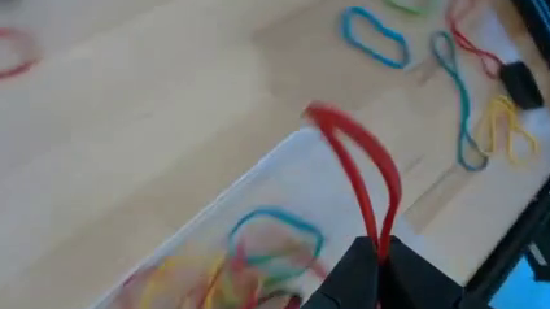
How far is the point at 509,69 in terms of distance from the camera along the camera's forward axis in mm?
420

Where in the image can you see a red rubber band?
[358,172]

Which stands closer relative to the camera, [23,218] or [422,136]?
[23,218]

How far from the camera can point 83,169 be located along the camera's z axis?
0.887ft

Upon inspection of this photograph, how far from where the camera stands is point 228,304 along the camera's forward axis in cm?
28.1

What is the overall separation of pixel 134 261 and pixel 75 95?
109mm

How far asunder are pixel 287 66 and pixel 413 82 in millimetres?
126

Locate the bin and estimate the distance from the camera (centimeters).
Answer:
(186, 249), 28.1 centimeters

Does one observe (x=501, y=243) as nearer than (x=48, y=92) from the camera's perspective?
No

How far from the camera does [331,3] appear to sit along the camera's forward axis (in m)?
0.361

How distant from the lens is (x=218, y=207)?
0.294m

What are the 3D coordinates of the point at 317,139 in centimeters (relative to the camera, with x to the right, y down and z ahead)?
(3.4, -1.1, 33.2)

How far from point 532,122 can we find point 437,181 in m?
0.159

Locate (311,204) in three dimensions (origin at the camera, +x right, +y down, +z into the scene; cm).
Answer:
(2.9, 3.8, 32.0)

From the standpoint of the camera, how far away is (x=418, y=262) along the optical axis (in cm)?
8.3

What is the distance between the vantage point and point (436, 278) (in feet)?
0.245

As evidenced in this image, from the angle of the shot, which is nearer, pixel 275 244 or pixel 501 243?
pixel 275 244

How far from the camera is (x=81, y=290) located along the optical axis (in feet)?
0.843

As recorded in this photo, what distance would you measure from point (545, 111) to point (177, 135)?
402 mm
